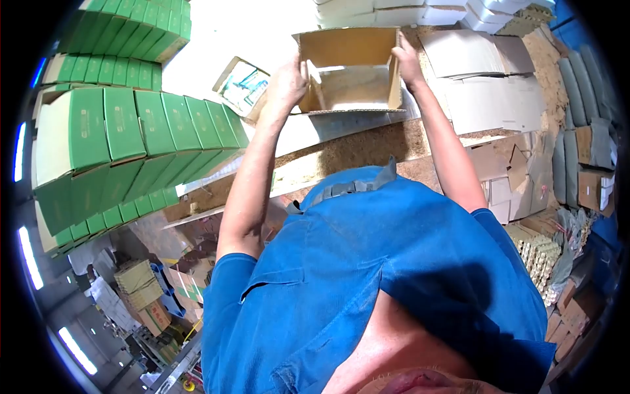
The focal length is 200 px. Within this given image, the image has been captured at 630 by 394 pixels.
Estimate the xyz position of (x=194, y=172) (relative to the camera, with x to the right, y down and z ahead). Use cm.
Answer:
(-41.1, -6.9, 54.1)

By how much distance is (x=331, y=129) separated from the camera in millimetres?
634

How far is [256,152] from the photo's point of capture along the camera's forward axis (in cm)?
33.2

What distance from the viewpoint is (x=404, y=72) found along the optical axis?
0.31 meters

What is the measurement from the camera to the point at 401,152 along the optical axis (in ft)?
2.14

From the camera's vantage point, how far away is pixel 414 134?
632 mm

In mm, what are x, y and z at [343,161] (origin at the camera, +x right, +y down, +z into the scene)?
(68, -113, 683)

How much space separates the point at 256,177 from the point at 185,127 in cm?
28.0

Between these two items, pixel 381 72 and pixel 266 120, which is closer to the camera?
pixel 266 120

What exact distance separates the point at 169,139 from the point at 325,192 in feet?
1.26

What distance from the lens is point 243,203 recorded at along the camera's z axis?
326 mm

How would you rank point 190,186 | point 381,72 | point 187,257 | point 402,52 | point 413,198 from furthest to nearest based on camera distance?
point 187,257, point 190,186, point 381,72, point 402,52, point 413,198

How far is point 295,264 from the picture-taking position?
185 millimetres

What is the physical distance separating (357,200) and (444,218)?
4.55 inches

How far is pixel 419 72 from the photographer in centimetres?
31.3

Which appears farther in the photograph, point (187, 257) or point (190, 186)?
point (187, 257)

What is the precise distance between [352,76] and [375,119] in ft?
0.57

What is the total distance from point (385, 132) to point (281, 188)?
0.45 metres

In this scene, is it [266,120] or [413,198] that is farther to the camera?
[266,120]

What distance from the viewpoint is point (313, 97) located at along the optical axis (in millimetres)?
627

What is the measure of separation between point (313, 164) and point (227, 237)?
0.48m

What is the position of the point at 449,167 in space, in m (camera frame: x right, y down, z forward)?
(0.238, -0.051, 0.325)

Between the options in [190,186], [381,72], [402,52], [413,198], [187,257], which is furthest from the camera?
[187,257]
